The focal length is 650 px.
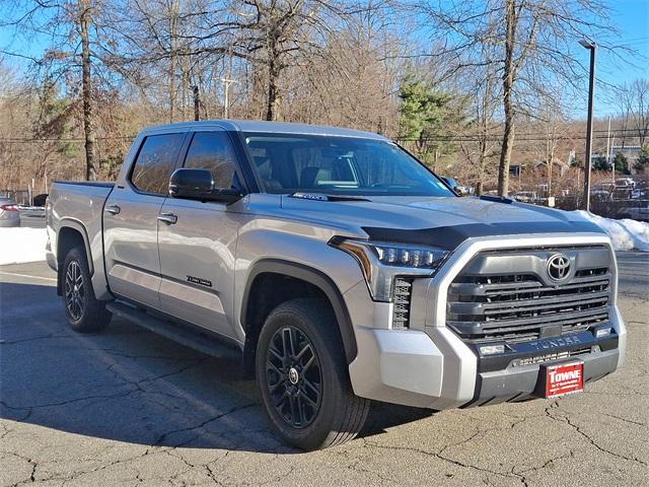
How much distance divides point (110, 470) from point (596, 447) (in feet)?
9.05

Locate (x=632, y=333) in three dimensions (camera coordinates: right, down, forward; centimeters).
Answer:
(316, 92, 663)

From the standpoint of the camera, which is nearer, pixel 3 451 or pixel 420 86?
pixel 3 451

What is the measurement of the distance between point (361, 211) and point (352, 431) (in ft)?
3.99

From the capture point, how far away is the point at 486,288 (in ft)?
10.5

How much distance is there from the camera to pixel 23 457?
12.1 ft

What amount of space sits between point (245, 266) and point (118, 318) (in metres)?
3.71

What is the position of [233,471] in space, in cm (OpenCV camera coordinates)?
(-49, 122, 347)

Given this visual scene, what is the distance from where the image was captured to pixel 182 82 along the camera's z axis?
718 inches

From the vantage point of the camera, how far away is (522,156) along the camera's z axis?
58.1 metres

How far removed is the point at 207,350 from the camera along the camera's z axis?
4.39 metres

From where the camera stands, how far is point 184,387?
488cm

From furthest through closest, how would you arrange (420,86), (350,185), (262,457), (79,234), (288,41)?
(420,86) > (288,41) > (79,234) > (350,185) > (262,457)

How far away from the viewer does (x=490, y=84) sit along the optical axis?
17.3 metres

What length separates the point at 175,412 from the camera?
4352 mm

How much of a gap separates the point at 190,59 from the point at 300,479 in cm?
1561

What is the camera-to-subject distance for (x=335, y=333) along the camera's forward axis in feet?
11.5

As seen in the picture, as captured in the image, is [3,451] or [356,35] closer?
[3,451]

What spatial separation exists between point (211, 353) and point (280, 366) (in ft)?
2.26

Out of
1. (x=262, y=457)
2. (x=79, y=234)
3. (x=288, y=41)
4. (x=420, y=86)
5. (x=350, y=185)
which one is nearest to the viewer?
(x=262, y=457)

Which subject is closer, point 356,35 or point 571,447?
point 571,447

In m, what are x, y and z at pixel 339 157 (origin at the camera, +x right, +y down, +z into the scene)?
(0.11, -0.65, 4.93)

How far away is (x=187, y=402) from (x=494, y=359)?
7.63 ft
